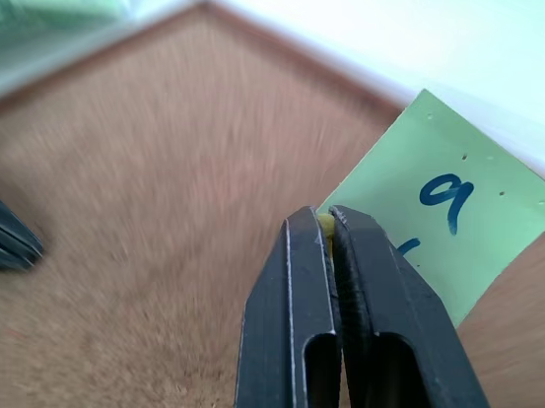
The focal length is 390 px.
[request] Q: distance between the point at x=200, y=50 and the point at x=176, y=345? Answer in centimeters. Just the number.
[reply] 17.7
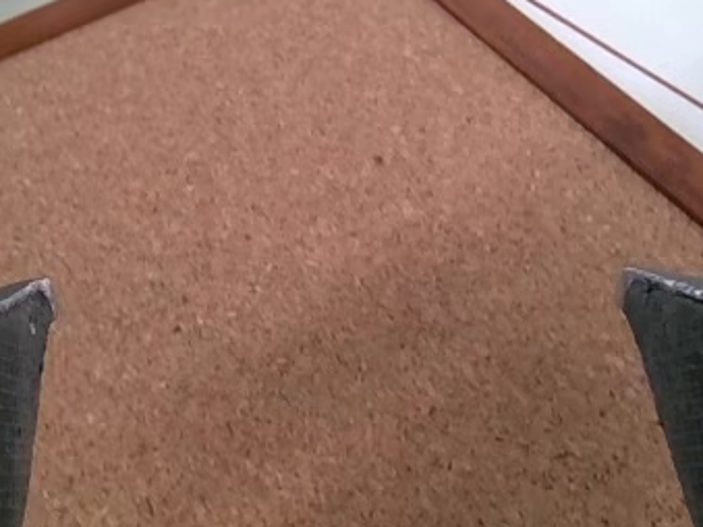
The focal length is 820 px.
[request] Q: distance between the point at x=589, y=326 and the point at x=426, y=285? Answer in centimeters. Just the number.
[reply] 4.1
